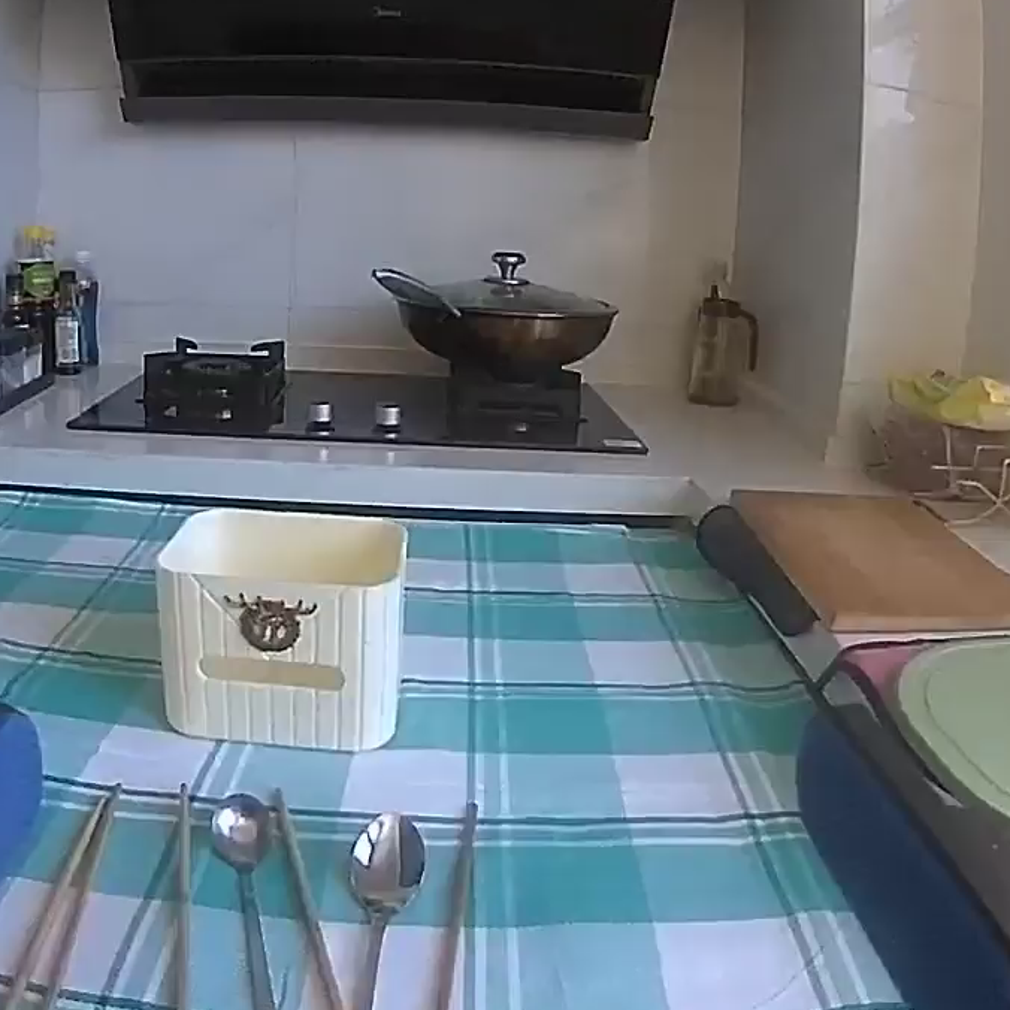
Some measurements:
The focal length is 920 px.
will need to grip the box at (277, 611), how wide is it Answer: approximately 15.9 cm
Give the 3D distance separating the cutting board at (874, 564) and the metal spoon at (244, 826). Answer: approximately 57.3 cm
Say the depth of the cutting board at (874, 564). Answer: approximately 73.5 cm
